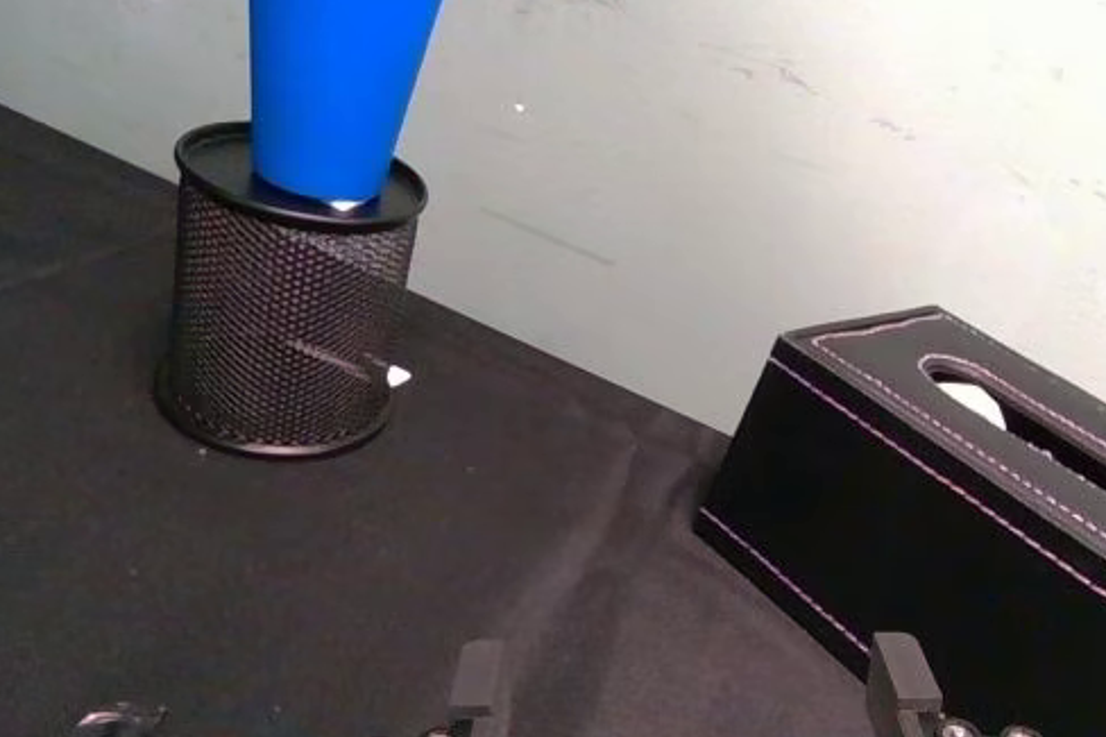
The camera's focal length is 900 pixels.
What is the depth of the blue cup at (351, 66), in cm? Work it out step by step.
Actual size: about 5.0 cm
Edge pixels: (250, 34), (412, 85)
Size in pixels = sqrt((412 - 250)^2 + (85 - 34)^2) = 170 px
Depth = focal length * actual size / size in pixels = 900 * 5.0 / 170 = 26.5 cm
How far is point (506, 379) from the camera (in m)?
0.423
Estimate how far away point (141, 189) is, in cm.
47.3
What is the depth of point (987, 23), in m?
0.561
